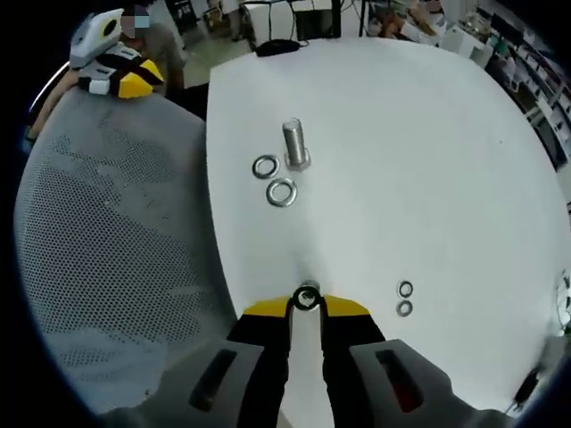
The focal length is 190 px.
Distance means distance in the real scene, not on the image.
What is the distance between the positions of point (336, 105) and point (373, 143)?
0.091m

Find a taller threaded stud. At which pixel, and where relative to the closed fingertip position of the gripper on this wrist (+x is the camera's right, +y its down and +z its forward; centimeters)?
[295,144], offset (-1.4, -12.7, 5.8)

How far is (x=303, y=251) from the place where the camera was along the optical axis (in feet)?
0.651

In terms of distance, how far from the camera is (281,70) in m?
0.316

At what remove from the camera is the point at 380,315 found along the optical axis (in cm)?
16.8

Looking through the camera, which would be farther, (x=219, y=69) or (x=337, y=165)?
(x=219, y=69)

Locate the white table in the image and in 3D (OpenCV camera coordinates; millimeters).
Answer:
[419,160], at (171, -74, 220)

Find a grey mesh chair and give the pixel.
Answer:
[106,249]

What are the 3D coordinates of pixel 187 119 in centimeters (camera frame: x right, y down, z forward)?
(-19.2, -16.2, 25.7)

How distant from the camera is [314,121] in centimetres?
25.4

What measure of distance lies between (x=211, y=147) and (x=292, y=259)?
211 mm

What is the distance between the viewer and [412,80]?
285mm

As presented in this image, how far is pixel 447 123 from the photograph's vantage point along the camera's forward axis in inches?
9.46

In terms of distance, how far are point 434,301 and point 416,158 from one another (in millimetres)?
192

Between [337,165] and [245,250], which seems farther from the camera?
[337,165]

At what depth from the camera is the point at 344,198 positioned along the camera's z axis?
0.213 metres

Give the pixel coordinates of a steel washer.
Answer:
(306, 300)

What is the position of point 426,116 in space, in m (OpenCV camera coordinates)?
(0.230, -0.174, 0.247)

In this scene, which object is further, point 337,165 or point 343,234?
point 337,165

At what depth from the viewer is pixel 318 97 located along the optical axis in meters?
0.273

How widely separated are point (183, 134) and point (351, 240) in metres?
0.295
